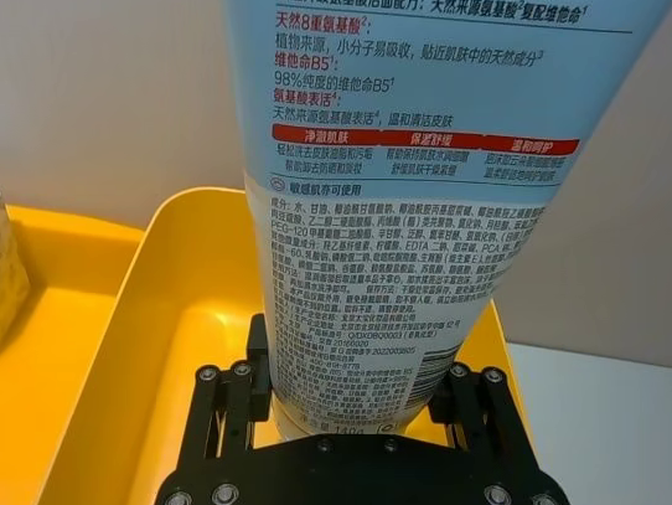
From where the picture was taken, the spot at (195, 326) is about 36.7 centimetres away.
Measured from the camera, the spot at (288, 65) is 6.8 centimetres away.
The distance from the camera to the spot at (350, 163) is 7.9 centimetres.
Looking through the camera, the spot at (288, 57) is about 6.7 centimetres away.
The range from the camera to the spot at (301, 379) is 12.6 centimetres.
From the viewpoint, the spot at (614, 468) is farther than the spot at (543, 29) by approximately 30.8 centimetres.
